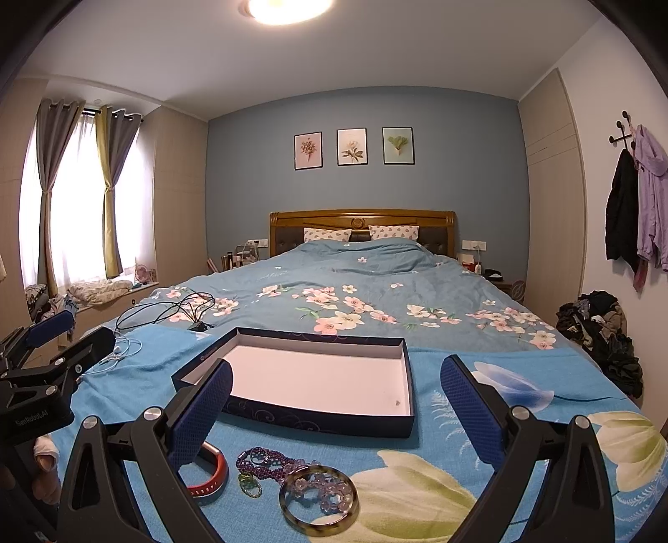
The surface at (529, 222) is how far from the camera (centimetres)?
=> 198.1
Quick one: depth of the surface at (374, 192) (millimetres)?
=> 2300
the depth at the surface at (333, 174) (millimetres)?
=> 2342
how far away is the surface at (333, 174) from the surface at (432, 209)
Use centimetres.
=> 101.1
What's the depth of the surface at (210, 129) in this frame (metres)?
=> 2.491
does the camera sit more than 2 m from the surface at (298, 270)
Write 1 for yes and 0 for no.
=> 0
